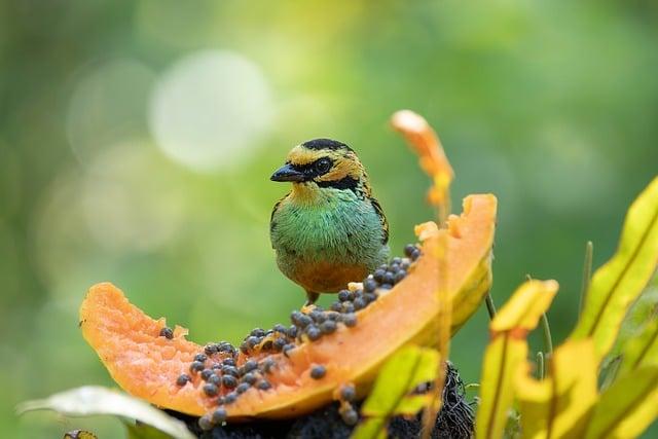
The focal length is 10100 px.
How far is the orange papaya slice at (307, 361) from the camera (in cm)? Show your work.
Endpoints: (79, 328), (496, 228)
Actual size: about 16.3 cm
Size in pixels = sqrt((496 - 79)^2 + (328 - 228)^2) = 429 px
Distance from the camera = focal length * actual size / size in pixels = 10100 * 16.3 / 429 = 383.8 cm
